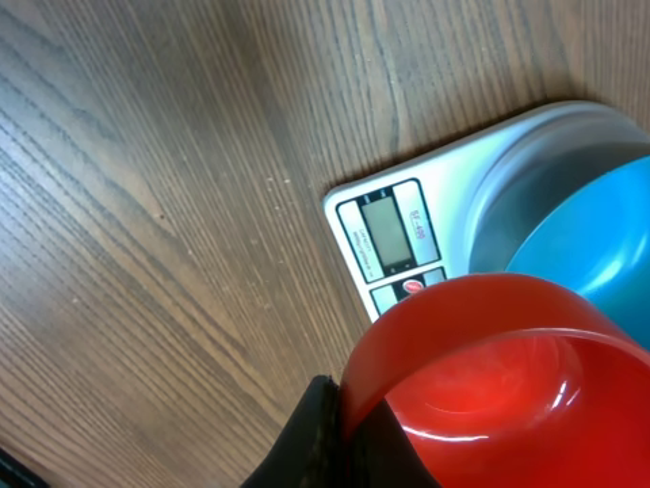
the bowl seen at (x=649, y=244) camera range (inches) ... 11.3
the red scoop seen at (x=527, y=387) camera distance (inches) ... 4.1
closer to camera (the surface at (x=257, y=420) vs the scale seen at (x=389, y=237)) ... scale seen at (x=389, y=237)
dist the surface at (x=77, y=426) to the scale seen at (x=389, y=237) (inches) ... 11.3
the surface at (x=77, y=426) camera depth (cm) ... 35.5
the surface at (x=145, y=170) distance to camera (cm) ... 26.5
